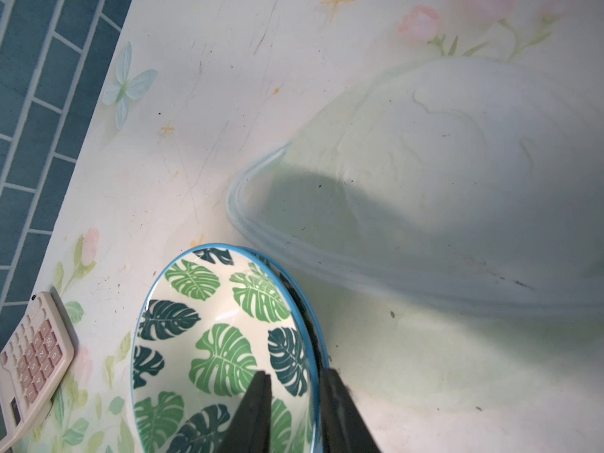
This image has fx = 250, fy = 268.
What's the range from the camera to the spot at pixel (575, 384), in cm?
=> Around 11.9 cm.
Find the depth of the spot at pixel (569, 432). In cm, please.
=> 11.8 cm from the camera.
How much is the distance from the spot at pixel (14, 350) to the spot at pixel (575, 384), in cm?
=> About 53.0 cm.
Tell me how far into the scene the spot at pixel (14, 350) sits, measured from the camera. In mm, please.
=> 299 mm or so.
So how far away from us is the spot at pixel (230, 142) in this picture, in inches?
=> 8.9 in or so.
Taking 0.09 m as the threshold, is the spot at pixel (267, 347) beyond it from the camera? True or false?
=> True.
